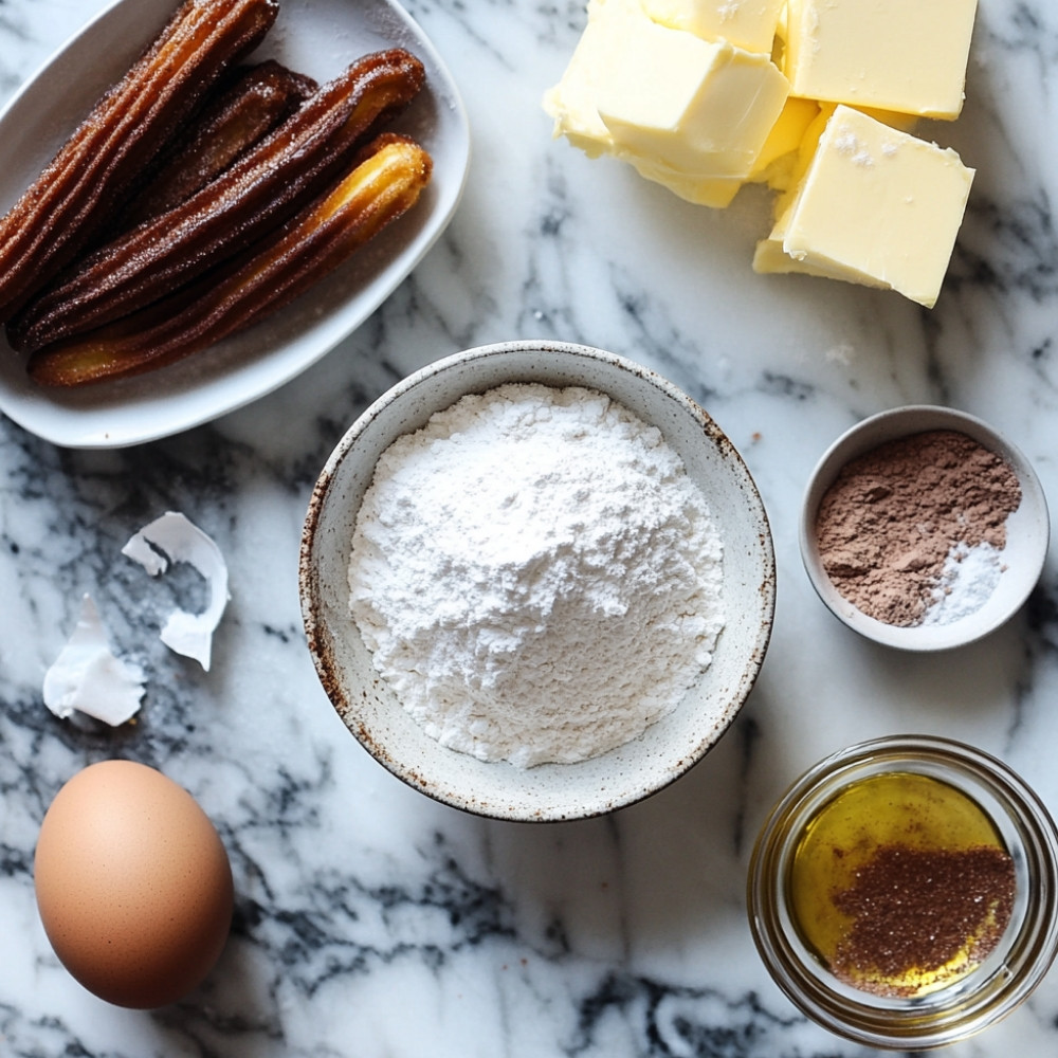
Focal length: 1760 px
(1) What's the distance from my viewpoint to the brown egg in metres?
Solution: Approx. 0.403 metres
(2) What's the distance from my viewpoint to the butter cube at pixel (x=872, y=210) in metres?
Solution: Approx. 0.414 metres
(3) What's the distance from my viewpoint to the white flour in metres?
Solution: Approx. 0.390 metres
